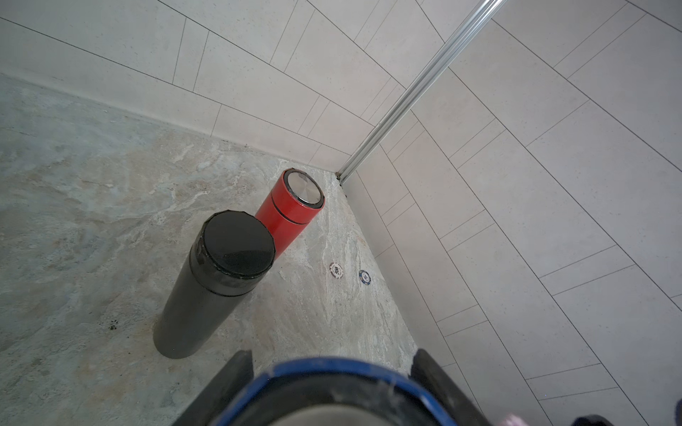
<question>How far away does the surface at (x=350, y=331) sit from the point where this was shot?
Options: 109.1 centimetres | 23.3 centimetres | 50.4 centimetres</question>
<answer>50.4 centimetres</answer>
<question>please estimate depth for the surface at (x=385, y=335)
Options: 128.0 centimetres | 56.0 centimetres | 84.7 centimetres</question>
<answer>56.0 centimetres</answer>
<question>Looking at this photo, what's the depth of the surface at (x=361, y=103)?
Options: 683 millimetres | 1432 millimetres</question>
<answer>683 millimetres</answer>
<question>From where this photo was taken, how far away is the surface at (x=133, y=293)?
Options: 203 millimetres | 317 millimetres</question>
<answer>317 millimetres</answer>
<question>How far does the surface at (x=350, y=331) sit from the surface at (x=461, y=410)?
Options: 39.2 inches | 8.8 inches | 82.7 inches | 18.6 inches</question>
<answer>18.6 inches</answer>
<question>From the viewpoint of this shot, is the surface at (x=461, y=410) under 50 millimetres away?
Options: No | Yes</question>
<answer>No</answer>
